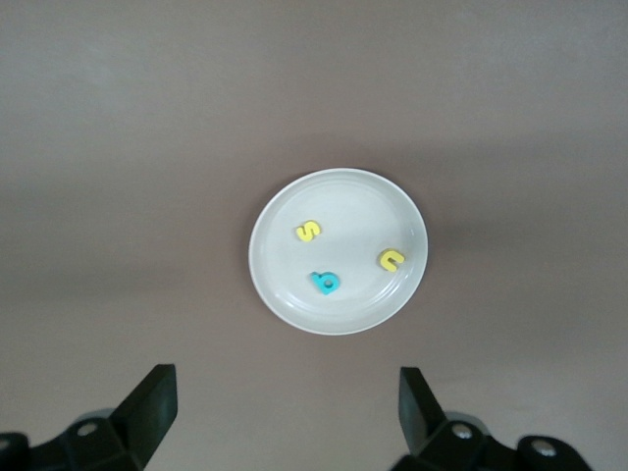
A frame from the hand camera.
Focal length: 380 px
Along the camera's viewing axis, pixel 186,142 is 39.5 centimeters out.
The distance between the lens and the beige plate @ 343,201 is 41.9 centimeters.
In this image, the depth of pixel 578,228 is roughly 45.3 centimeters.
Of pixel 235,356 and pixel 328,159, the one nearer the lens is pixel 328,159.
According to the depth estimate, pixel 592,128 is 41.5 centimeters from the camera.
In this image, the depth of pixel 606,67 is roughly 39.5 centimeters.
